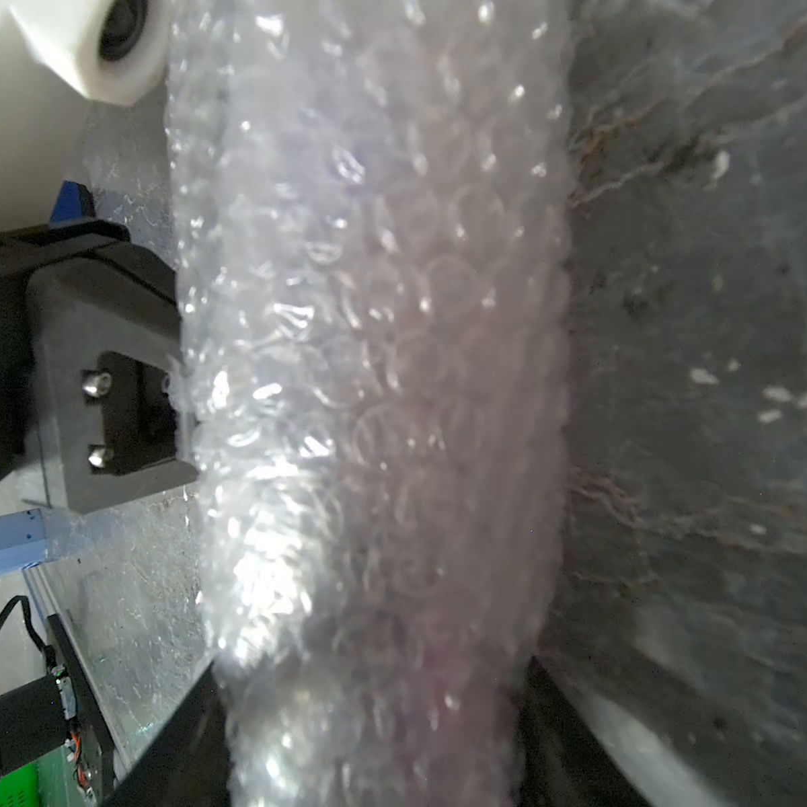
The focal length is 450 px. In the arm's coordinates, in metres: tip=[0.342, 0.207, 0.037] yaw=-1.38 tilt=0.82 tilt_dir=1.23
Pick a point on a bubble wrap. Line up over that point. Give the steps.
Bubble wrap: pixel (366, 127)
Going straight down, the gripper lands at: (468, 604)
Gap right in the picture ~ 0.021 m (as if seen from straight overhead; perspective puts the point's pixel left of the landing spot)
Gap up in the picture ~ 0.086 m
Picture right, in the arm's axes = (cos(yaw), sin(yaw)) = (cos(-1.38), sin(-1.38)) = (0.190, -0.982)
Picture up, in the arm's axes = (-sin(yaw), cos(yaw)) = (0.982, 0.190)
Move = gap right * picture right + gap up * picture up = 0.021 * (0.190, -0.982) + 0.086 * (0.982, 0.190) = (0.088, -0.004) m
Goal = tip + move = (0.342, 0.207) + (0.088, -0.004) = (0.430, 0.203) m
Length of the move = sqrt(0.088**2 + (-0.004)**2) = 0.088 m
Lined up before moving (within 0.02 m)? 0.088 >= 0.02, so no
